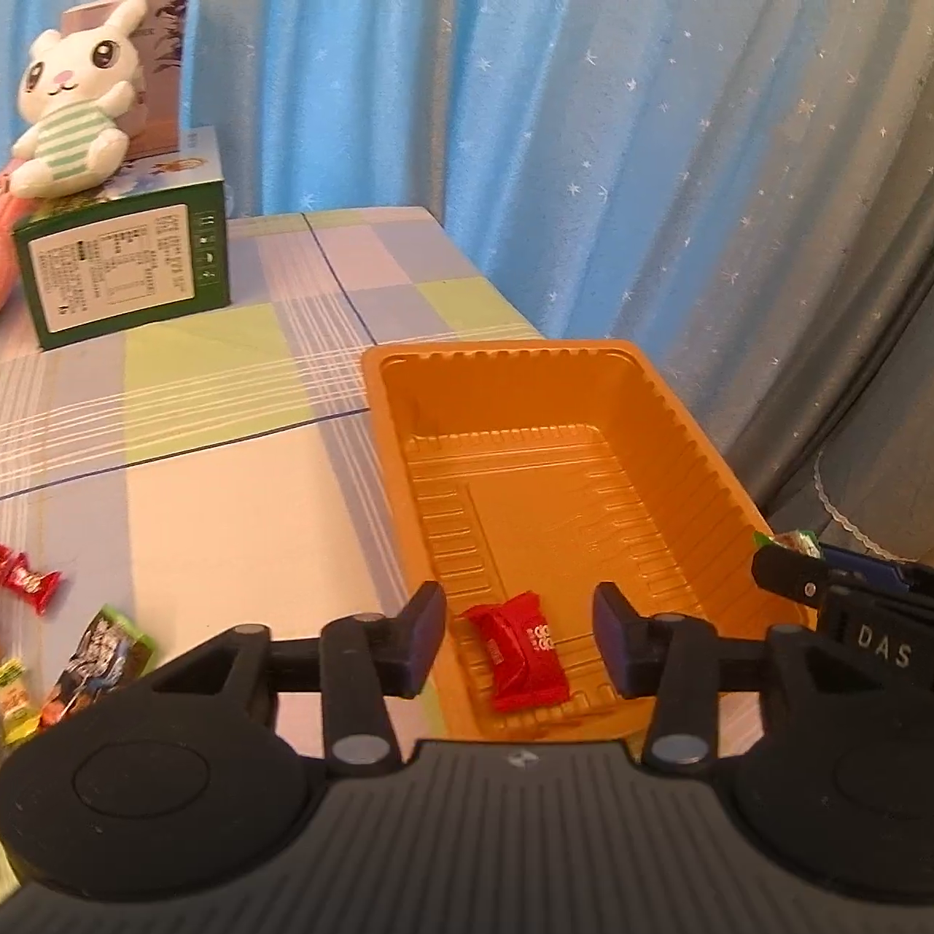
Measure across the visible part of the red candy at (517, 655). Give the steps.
Real span ≈ 3.4 cm
Edge pixels: (490, 664), (553, 644)
Span in pixels = √((553 − 490)² + (664 − 644)²) = 66 px
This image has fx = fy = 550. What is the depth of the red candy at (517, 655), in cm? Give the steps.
Distance from the camera = focal length × real span / span in pixels = 550 × 3.4 / 66 = 28.3 cm
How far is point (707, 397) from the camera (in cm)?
113.6
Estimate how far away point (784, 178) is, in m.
0.797
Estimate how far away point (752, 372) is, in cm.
103.9
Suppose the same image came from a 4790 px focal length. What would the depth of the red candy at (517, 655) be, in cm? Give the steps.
Distance from the camera = focal length × real span / span in pixels = 4790 × 3.4 / 66 = 246.8 cm
